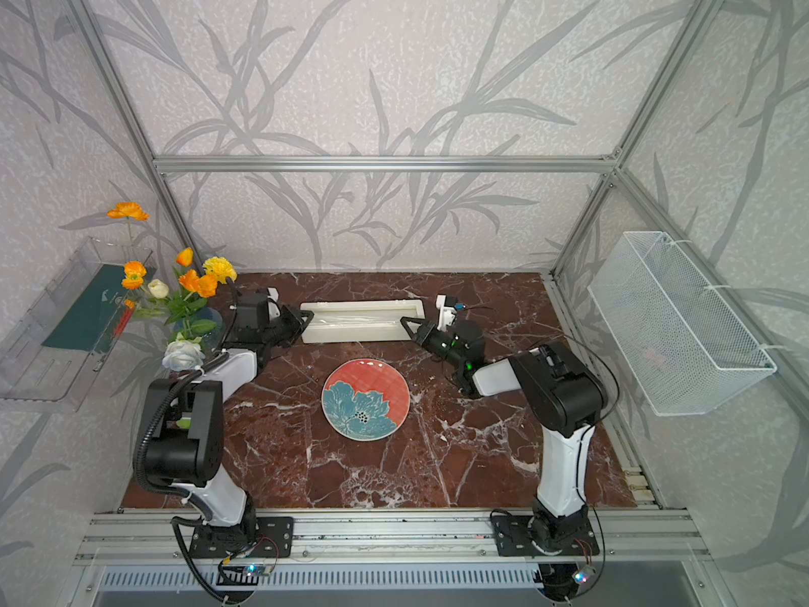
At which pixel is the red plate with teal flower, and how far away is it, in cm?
(364, 400), 93.4 cm
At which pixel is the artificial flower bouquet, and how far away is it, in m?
(192, 287), 0.738 m
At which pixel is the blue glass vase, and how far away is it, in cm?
(207, 313), 93.2 cm
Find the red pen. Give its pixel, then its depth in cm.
(127, 314), 71.4 cm
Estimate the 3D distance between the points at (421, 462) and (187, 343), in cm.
56.5
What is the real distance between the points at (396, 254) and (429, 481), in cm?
68.7
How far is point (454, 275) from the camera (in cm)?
122.3
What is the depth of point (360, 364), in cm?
98.9
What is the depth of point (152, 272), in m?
0.793
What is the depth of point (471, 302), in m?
1.159
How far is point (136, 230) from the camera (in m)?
0.940
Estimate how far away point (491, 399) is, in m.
0.952
